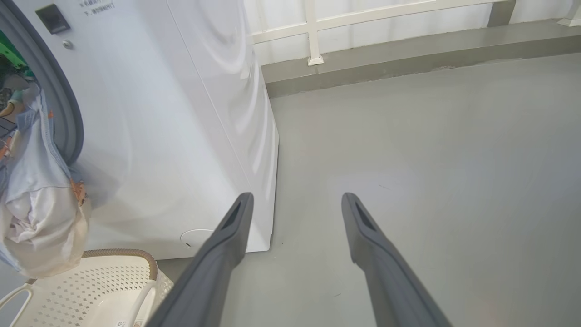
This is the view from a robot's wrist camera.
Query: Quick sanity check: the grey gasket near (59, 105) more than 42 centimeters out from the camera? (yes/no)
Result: No
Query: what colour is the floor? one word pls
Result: Grey
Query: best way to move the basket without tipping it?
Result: Lift by its handles, keep level.
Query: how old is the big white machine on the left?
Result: Can't tell its age from this photo.
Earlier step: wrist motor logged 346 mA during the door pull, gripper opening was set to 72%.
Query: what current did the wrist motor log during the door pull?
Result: It logged 346 mA.
